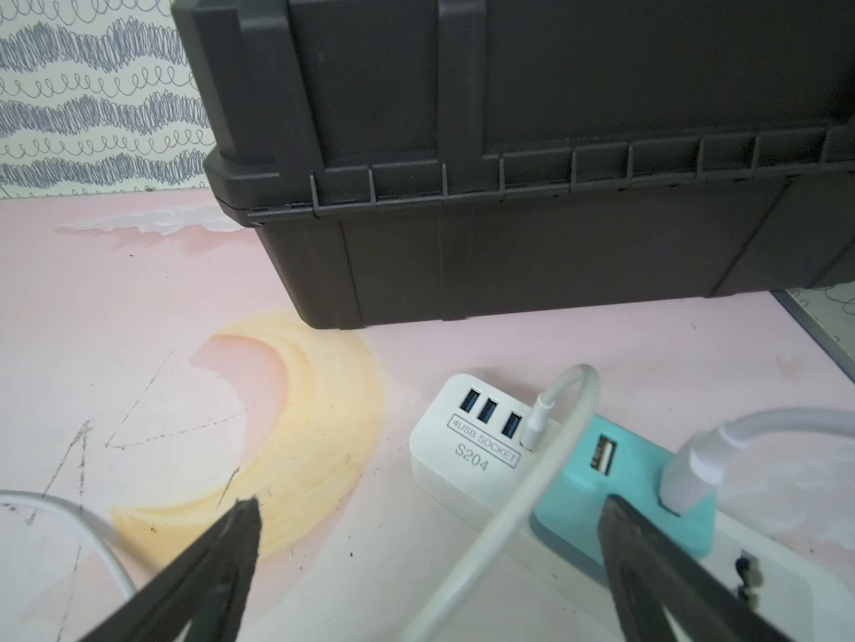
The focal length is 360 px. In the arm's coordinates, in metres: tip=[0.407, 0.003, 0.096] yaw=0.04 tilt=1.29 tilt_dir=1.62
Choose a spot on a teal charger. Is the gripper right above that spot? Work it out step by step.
Teal charger: at (616, 464)
Where the gripper would land: (434, 594)
Gap right in the picture ≈ 0.055 m
Gap up in the picture ≈ 0.013 m
Picture right, in the arm's axes = (cos(yaw), sin(yaw)) = (cos(0.04), sin(0.04)) = (0.999, 0.040)
Picture up, in the arm's axes = (-sin(yaw), cos(yaw)) = (-0.040, 0.999)
Move = gap right · picture right + gap up · picture up = 0.055 · (0.999, 0.040) + 0.013 · (-0.040, 0.999) = (0.054, 0.015) m
Goal = tip + move = (0.407, 0.003) + (0.054, 0.015) = (0.461, 0.018) m
Length of the move = √(0.054² + 0.015²) = 0.056 m
Lined up (within 0.02 m)? 0.056 ≥ 0.02, so no
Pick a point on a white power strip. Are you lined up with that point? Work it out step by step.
White power strip: at (470, 460)
Where the gripper would land: (434, 594)
Gap right in the picture ≈ 0.018 m
Gap up in the picture ≈ 0.038 m
Picture right, in the arm's axes = (cos(yaw), sin(yaw)) = (cos(0.04), sin(0.04)) = (0.999, 0.040)
Picture up, in the arm's axes = (-sin(yaw), cos(yaw)) = (-0.040, 0.999)
Move = gap right · picture right + gap up · picture up = 0.018 · (0.999, 0.040) + 0.038 · (-0.040, 0.999) = (0.016, 0.039) m
Goal = tip + move = (0.407, 0.003) + (0.016, 0.039) = (0.423, 0.042) m
Length of the move = √(0.016² + 0.039²) = 0.042 m
Lined up (within 0.02 m)? 0.042 ≥ 0.02, so no
